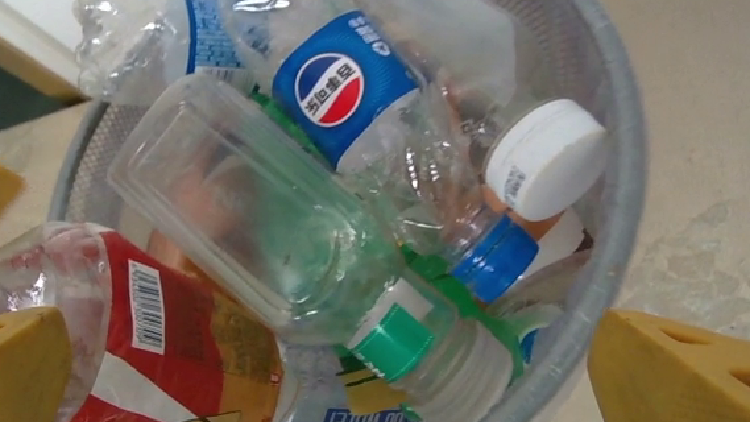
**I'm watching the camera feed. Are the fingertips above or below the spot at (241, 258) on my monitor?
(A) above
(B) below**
(B) below

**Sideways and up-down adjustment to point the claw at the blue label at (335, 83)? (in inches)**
Right 0.1 inches, then up 0.4 inches.

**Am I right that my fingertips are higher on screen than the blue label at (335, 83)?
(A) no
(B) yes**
(A) no

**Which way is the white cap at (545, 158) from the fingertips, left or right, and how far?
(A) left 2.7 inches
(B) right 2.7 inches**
(B) right 2.7 inches

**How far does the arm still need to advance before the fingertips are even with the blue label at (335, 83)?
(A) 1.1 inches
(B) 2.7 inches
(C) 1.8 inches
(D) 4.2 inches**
(D) 4.2 inches

